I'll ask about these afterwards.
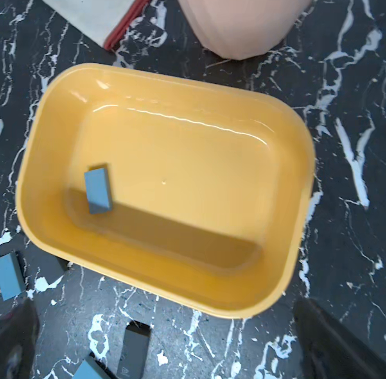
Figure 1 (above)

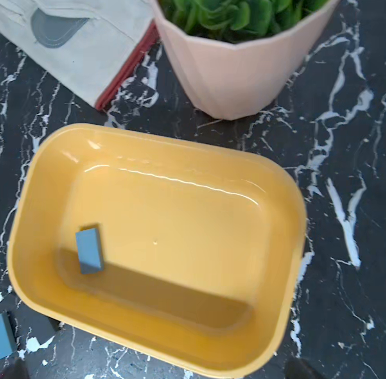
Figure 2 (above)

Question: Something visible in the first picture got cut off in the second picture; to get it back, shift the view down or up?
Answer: down

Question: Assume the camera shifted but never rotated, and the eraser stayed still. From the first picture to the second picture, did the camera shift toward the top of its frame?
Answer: yes

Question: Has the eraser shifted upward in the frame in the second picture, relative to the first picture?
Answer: no

